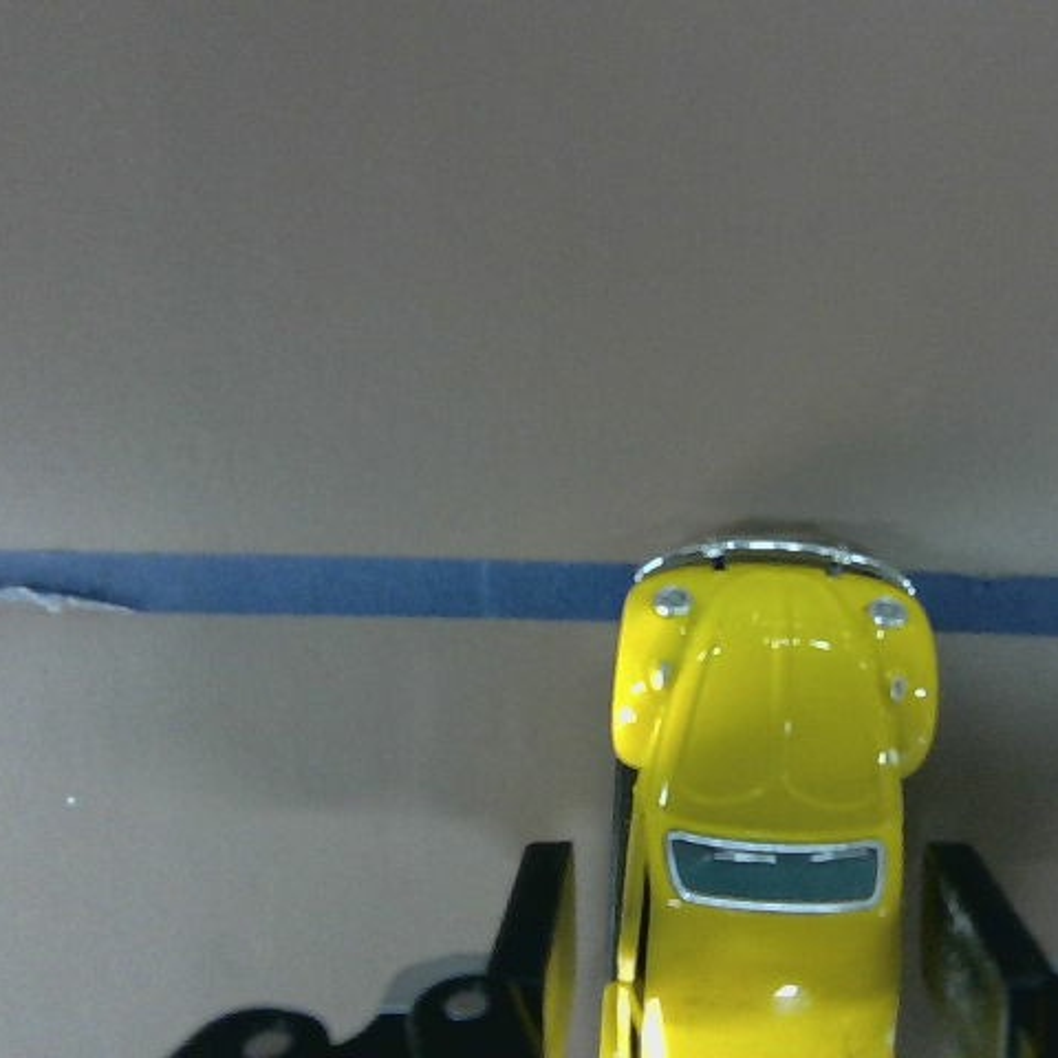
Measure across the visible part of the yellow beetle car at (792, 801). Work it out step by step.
Real size ≈ 3.8 cm
Edge pixels: (628, 796), (905, 805)
Size in pixels = sqrt((905 - 628)^2 + (805 - 796)^2) = 277 px
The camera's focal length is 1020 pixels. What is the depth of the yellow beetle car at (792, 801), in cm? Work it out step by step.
Distance = focal length * real size / size in pixels = 1020 * 3.8 / 277 = 14.0 cm
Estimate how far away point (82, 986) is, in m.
0.177
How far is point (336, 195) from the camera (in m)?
0.159
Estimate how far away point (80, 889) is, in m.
0.175
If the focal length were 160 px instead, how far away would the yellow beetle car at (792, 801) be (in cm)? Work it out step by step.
Distance = focal length * real size / size in pixels = 160 * 3.8 / 277 = 2.2 cm
